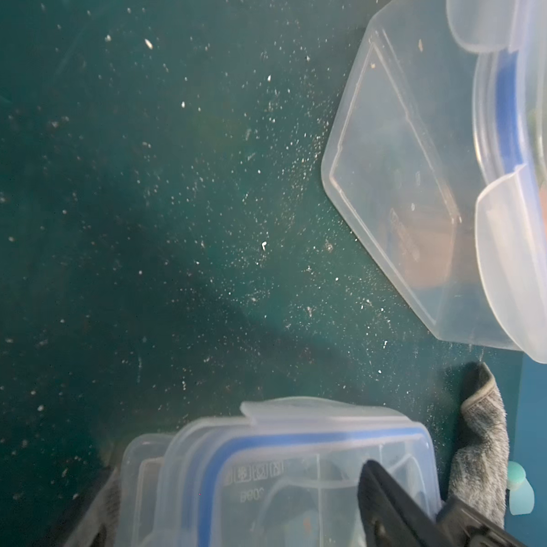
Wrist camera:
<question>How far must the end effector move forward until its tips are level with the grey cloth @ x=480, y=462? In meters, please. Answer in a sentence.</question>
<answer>Only counting the approach direction, the grey cloth @ x=480, y=462 is forward of the fingertip plane by 0.136 meters.</answer>
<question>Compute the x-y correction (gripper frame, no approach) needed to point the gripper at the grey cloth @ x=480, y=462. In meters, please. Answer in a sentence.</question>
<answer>The in-plane displacement from the gripper axis to the grey cloth @ x=480, y=462 amounts to 0.236 meters to the right and 0.181 meters down.</answer>
